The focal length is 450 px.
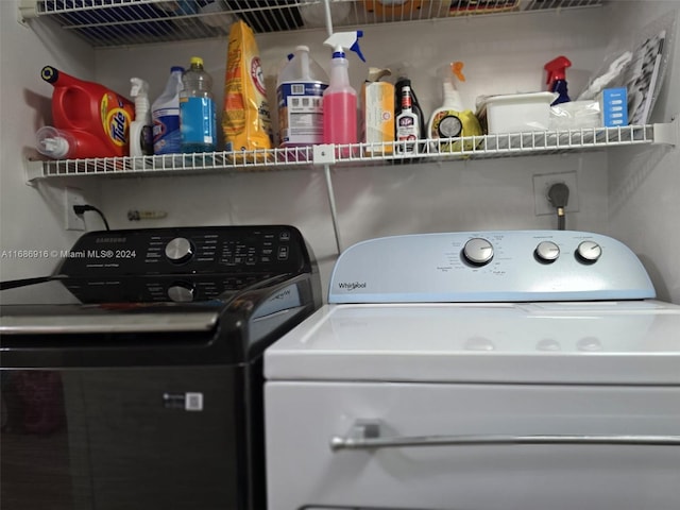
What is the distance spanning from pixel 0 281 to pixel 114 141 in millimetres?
438

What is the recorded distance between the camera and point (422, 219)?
1339 mm

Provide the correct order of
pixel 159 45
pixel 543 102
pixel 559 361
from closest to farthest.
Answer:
pixel 559 361 < pixel 543 102 < pixel 159 45

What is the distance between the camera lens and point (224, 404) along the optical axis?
0.60m

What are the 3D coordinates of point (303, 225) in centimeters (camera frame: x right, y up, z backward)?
(-11, 9, -139)

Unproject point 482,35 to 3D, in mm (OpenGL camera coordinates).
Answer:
(416, 639, -1316)

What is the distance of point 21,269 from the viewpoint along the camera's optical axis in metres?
1.12

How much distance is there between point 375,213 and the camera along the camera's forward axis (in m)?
1.36

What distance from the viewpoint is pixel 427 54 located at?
1330 millimetres

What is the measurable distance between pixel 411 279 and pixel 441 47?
0.74 m

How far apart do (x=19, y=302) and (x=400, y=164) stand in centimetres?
99

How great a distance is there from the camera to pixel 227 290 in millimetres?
852

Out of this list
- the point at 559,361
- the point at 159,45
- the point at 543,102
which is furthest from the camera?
the point at 159,45

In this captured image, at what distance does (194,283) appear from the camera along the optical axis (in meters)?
1.01

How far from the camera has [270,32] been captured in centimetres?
138

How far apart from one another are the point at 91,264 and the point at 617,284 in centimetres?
127

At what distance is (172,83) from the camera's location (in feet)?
4.20

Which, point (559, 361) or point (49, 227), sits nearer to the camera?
point (559, 361)

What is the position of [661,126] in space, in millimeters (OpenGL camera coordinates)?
(692, 276, -973)

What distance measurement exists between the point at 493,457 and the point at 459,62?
1095 millimetres

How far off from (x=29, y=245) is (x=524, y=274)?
122cm

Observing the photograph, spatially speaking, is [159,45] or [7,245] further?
[159,45]

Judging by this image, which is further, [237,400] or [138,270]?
[138,270]
